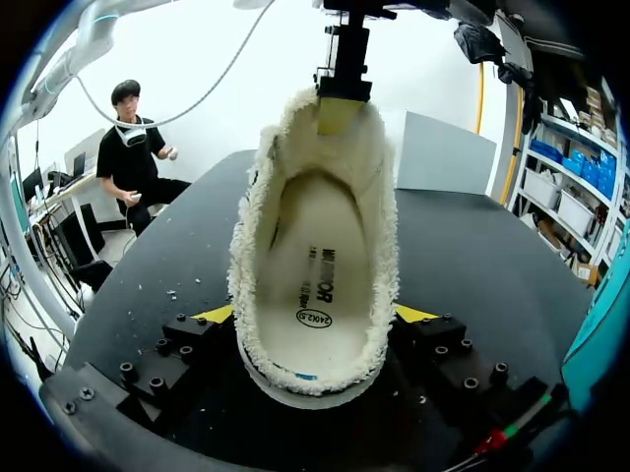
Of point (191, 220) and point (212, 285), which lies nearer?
point (212, 285)

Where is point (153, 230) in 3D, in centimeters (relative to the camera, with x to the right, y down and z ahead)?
(-20.3, -0.4, 20.0)

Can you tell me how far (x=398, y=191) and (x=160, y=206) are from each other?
1.411m

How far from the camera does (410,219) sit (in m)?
0.244

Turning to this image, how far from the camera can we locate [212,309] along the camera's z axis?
121 millimetres

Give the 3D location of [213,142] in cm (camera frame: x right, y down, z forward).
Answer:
(-72.6, -64.4, 123.8)

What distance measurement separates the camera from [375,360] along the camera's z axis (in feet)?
0.218

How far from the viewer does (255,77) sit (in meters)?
0.975

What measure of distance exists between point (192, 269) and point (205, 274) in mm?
16

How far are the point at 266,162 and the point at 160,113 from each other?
5.540ft

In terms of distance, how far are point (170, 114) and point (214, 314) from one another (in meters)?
1.653

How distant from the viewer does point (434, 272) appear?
161 millimetres

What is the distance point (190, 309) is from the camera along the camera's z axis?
11.8 cm

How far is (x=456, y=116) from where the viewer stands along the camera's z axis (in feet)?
3.121

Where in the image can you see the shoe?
[317, 246]

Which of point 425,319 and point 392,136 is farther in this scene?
point 392,136

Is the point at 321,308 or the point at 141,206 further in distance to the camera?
the point at 141,206

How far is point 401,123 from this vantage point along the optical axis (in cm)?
29.1
